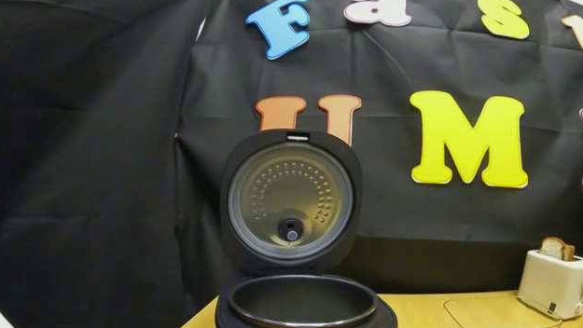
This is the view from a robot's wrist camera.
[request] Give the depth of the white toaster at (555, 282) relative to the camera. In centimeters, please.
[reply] Roughly 39.8 cm.
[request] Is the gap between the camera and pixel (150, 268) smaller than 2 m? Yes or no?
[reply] Yes.
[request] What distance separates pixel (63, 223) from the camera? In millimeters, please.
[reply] Roughly 584 mm.
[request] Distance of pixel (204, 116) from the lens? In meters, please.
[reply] Roughly 0.889 m.
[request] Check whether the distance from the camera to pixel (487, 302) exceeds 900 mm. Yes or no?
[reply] No.
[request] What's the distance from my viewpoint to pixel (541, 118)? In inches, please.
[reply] Roughly 23.0 in.
